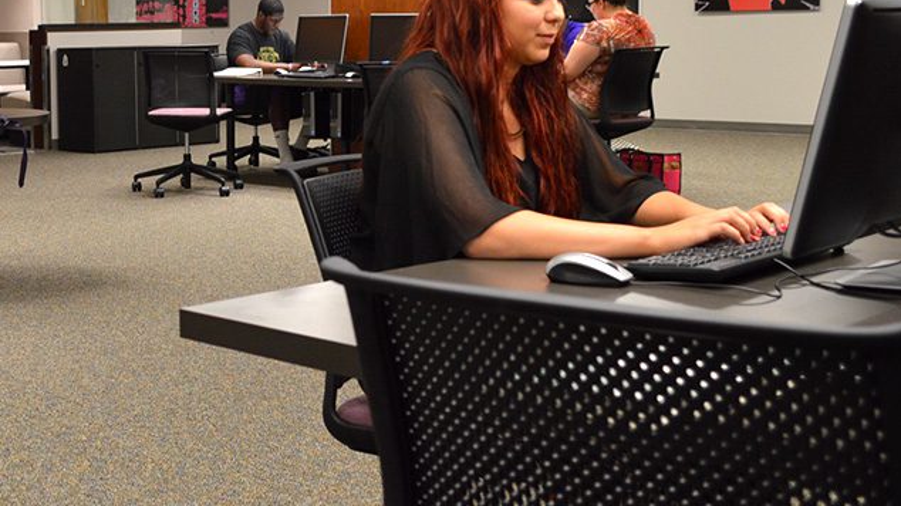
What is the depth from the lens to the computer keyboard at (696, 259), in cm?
164.2
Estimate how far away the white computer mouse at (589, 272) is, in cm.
156.9
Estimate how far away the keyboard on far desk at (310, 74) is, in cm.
783.8
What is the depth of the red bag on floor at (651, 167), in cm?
667.6
